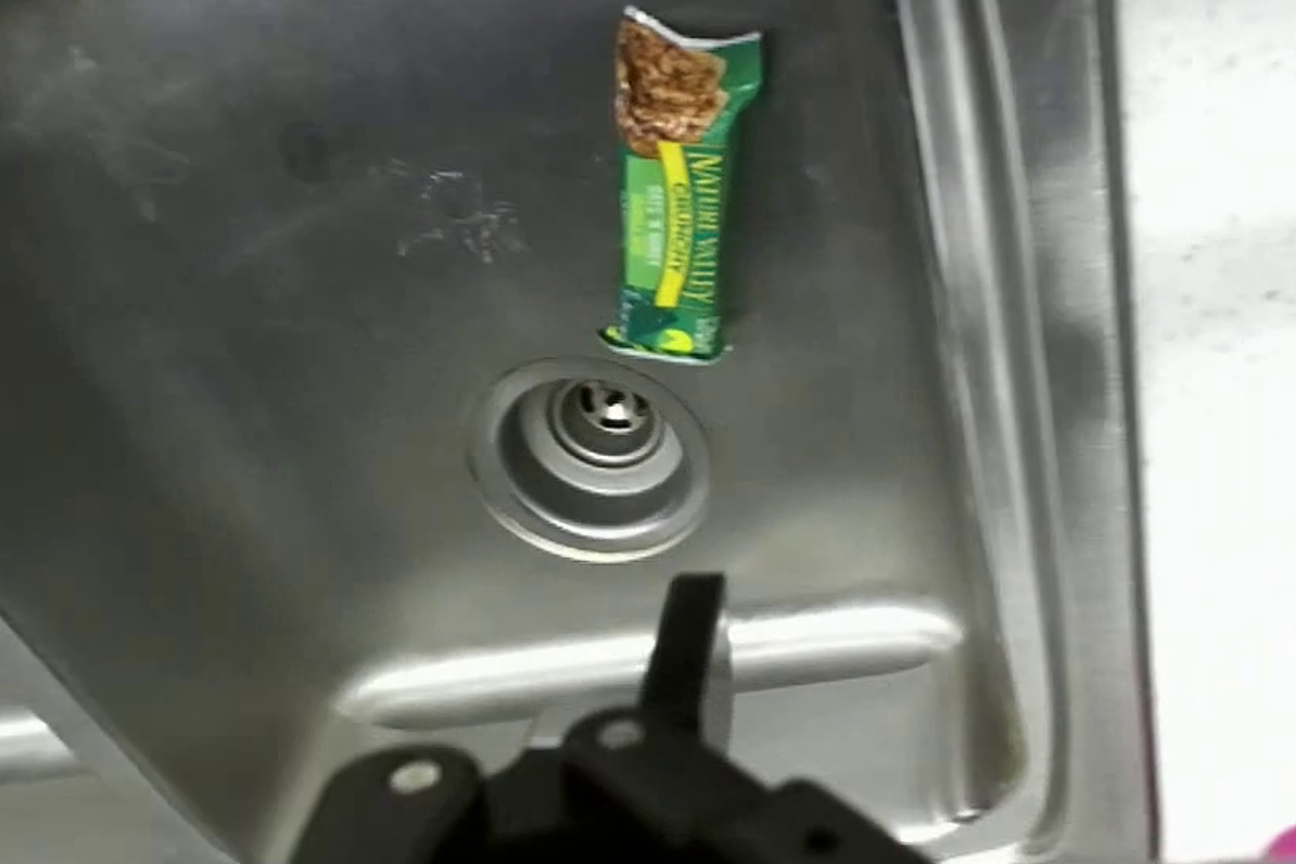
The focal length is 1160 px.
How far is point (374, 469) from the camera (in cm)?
54.0
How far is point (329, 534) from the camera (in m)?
0.564
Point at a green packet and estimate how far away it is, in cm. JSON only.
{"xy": [688, 78], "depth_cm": 40.4}
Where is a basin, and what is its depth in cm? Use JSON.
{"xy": [221, 408], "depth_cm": 51.7}
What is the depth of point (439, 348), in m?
0.498
